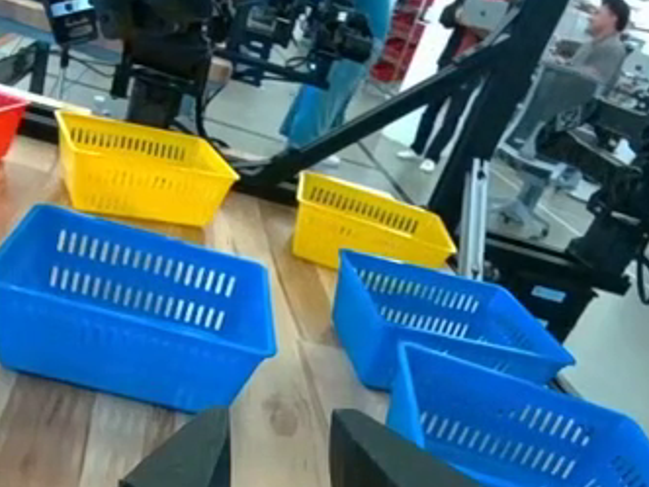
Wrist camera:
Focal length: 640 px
The depth at the gripped blue basket located at (399, 302) is 53.2 centimetres.
The sideways correction needed to align the end effector with the gripped blue basket located at (399, 302) is 12.8 centimetres right.
